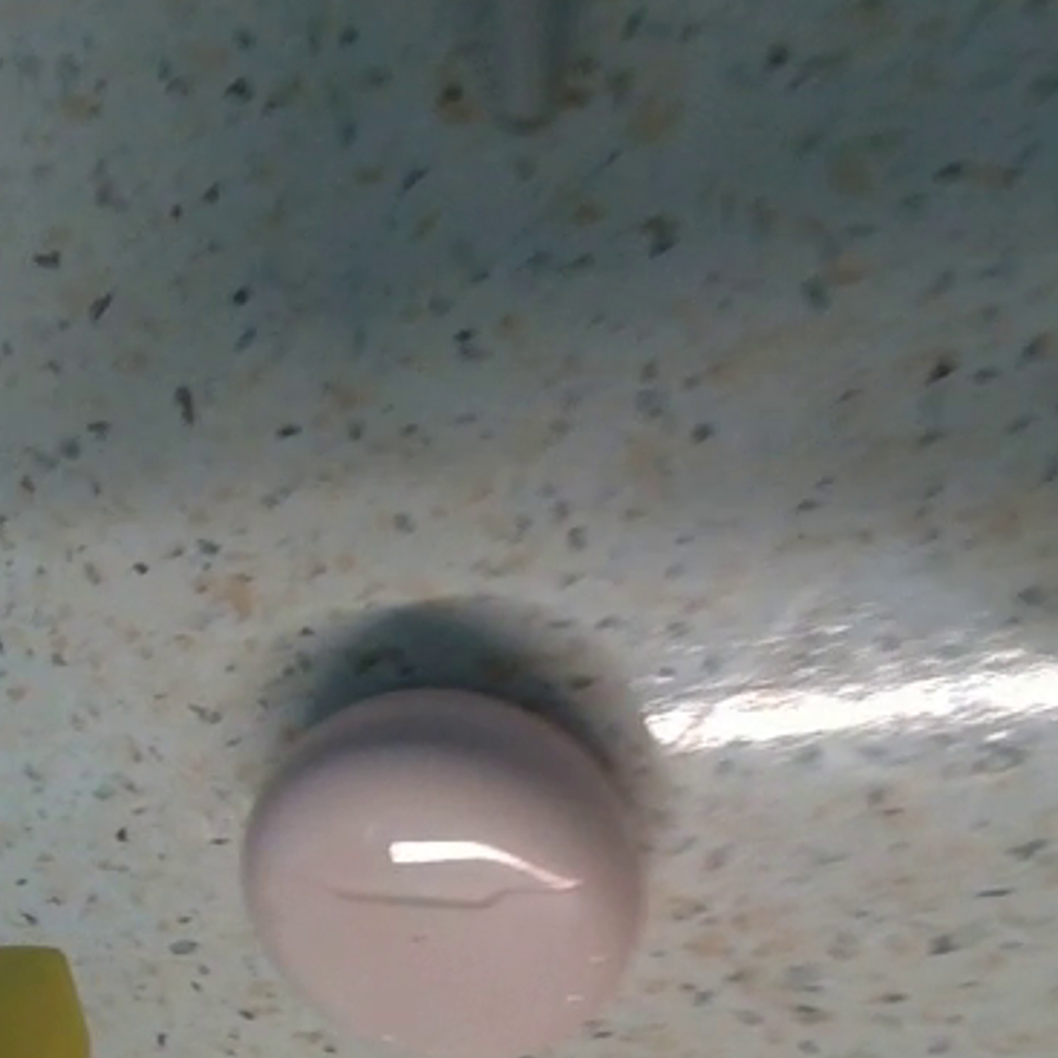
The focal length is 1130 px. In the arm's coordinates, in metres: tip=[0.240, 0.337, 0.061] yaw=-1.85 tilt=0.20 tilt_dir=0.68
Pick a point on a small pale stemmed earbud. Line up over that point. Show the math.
Small pale stemmed earbud: pixel (517, 10)
Where the gripper would land: (685, 731)
Error right in the image ~ -0.016 m
Error up in the image ~ 0.080 m
Image right, in the arm's axes = (cos(yaw), sin(yaw)) = (cos(-1.85), sin(-1.85)) = (-0.276, -0.961)
Image up, in the arm's axes = (-sin(yaw), cos(yaw)) = (0.961, -0.276)
Move = error right * image right + error up * image up = -0.016 * (-0.276, -0.961) + 0.080 * (0.961, -0.276) = (0.081, -0.007) m
Goal = tip + move = (0.240, 0.337) + (0.081, -0.007) = (0.321, 0.330) m
Length of the move = sqrt(0.081**2 + (-0.007)**2) = 0.081 m
Lined up already (within 0.02 m)? 0.081 >= 0.02, so no
